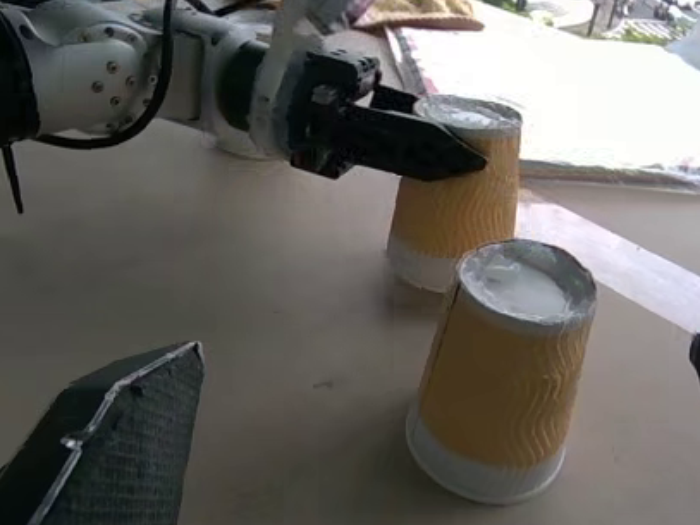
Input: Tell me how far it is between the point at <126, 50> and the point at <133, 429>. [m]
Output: 0.307
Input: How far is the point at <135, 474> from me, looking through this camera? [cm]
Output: 7.7
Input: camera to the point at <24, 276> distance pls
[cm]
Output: 36.5
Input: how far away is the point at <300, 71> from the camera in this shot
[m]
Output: 0.336
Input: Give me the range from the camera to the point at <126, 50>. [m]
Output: 0.346
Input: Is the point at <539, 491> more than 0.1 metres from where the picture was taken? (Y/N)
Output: Y.
